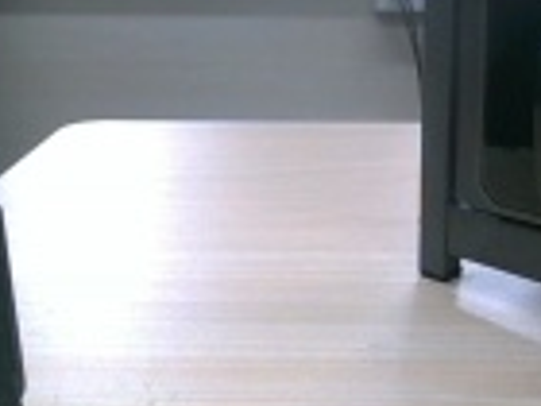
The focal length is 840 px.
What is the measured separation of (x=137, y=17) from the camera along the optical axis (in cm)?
159.1

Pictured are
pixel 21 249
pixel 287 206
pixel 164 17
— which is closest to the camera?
pixel 21 249

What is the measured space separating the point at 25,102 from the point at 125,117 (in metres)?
0.194

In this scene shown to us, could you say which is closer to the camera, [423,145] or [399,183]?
[423,145]

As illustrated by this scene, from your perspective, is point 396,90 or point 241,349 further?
point 396,90

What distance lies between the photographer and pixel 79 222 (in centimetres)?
40.0

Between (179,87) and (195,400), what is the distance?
1418mm

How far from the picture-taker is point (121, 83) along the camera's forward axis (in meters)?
1.632

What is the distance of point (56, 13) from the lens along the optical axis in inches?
62.91

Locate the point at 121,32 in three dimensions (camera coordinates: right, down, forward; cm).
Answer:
(-27.9, -32.2, 160.1)

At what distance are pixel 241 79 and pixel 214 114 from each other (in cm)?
8.7

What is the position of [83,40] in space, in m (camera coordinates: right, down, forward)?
(-0.353, -0.308, 1.611)

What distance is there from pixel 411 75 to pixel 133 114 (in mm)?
543

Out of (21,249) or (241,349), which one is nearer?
(241,349)

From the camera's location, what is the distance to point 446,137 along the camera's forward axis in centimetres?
30.5

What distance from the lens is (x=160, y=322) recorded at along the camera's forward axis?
298 millimetres

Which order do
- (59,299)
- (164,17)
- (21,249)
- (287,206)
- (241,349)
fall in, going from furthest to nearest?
(164,17)
(287,206)
(21,249)
(59,299)
(241,349)

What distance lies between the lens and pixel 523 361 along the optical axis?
266 millimetres

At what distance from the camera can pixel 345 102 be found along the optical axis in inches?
63.63

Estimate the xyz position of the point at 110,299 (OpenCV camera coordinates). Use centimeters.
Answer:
(-5.8, 3.5, 31.5)

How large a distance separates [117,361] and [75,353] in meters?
0.016

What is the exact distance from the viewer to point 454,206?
0.311m

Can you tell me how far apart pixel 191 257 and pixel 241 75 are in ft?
4.223
